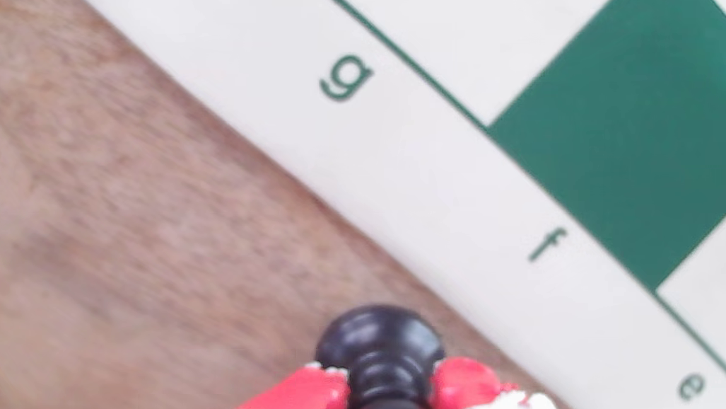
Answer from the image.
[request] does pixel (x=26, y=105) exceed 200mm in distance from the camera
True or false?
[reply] False
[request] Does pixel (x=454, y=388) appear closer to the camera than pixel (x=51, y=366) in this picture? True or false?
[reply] True
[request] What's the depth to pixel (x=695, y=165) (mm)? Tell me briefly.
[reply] Estimated at 117mm.
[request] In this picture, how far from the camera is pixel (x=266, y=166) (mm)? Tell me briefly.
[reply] About 117mm from the camera.
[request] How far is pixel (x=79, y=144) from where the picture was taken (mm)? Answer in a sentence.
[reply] Its depth is about 116mm.
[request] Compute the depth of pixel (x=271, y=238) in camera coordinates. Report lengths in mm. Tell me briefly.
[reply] 121mm, roughly.
